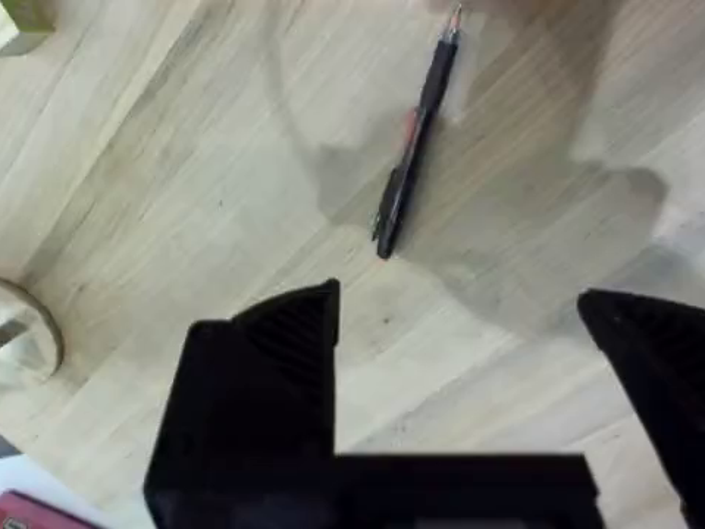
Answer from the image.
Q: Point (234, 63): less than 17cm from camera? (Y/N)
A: N
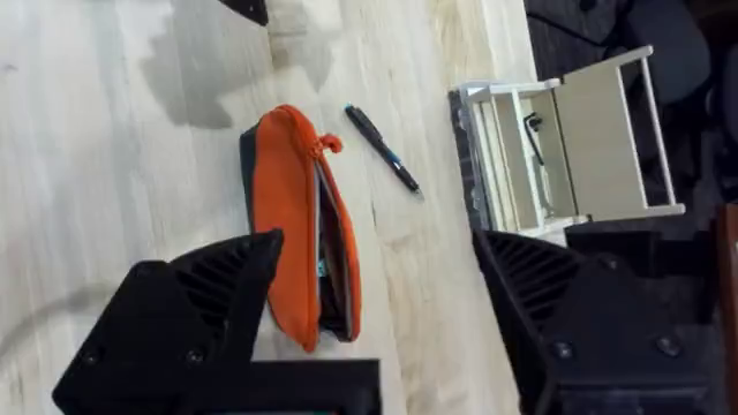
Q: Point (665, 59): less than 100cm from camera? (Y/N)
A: N
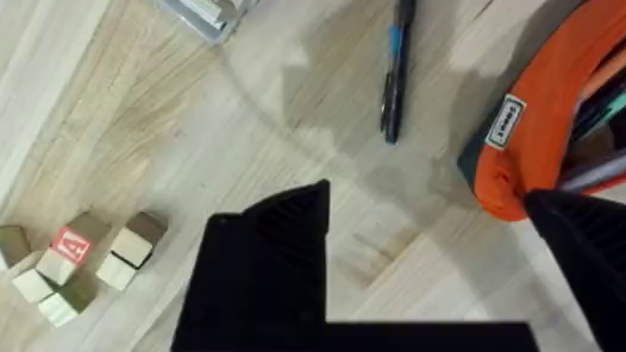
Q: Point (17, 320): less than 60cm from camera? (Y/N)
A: Y
